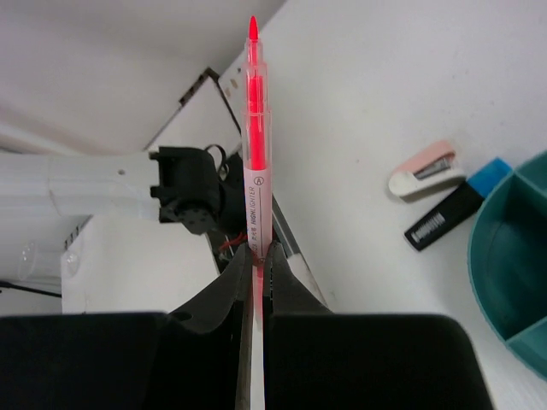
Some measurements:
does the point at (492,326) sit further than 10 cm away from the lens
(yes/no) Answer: Yes.
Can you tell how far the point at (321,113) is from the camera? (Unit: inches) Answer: 17.3
